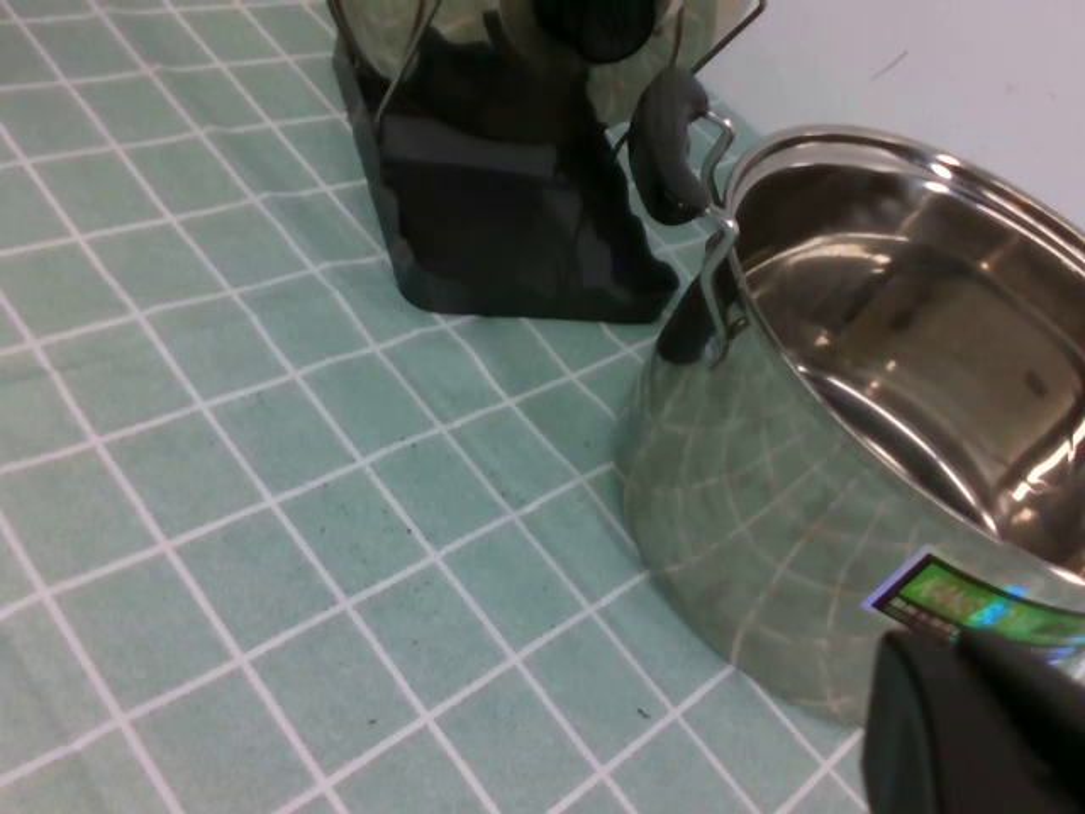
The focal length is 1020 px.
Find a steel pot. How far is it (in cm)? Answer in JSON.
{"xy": [773, 499], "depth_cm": 34.3}
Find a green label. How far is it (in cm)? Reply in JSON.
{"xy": [933, 597], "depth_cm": 32.8}
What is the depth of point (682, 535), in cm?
38.5
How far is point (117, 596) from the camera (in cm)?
32.8
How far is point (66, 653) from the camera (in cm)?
31.2
